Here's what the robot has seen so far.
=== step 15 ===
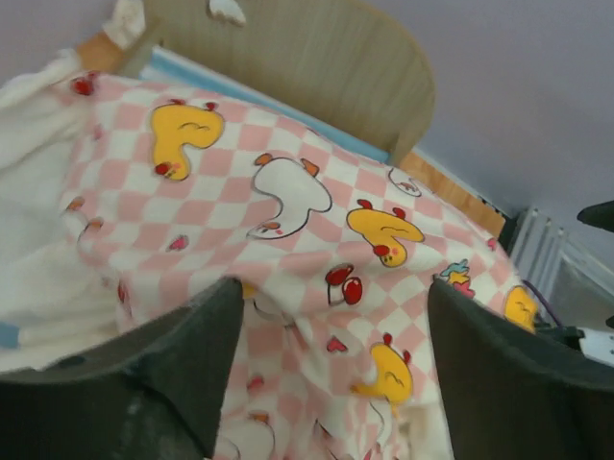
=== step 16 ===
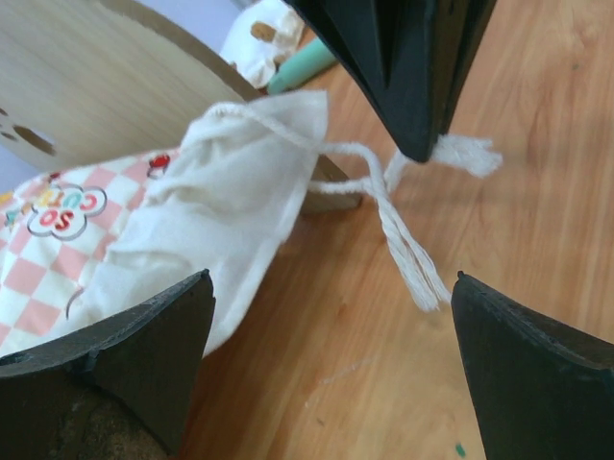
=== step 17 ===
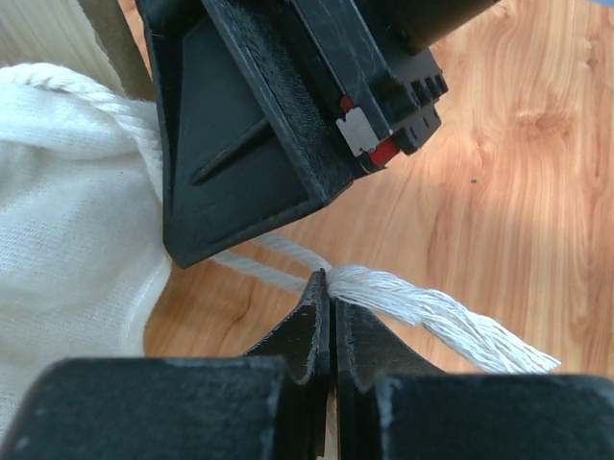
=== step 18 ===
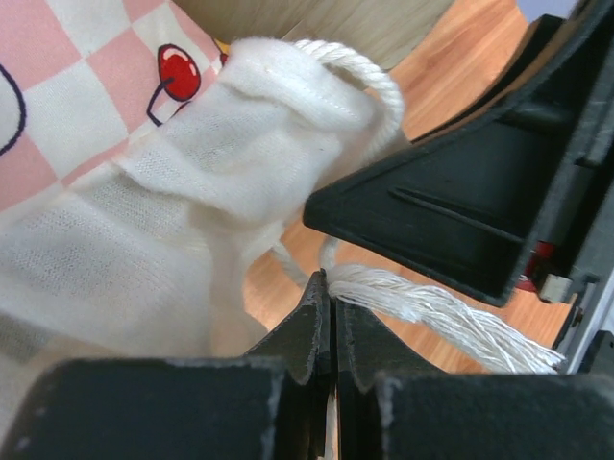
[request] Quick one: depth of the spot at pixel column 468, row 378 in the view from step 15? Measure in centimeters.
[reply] It's roughly 9.6cm from the lens.
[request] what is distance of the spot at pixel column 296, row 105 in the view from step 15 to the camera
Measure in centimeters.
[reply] That's 58.8cm.
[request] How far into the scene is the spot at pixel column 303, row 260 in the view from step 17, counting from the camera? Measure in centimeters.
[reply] Maybe 21.9cm.
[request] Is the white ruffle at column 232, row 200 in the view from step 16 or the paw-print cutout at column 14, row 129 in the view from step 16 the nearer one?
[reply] The white ruffle sits closer.
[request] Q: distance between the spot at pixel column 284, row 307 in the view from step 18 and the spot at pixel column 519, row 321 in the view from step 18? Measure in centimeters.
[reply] Around 21.5cm.
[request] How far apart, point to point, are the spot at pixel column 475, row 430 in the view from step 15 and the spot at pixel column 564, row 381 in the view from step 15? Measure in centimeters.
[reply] I get 4.1cm.
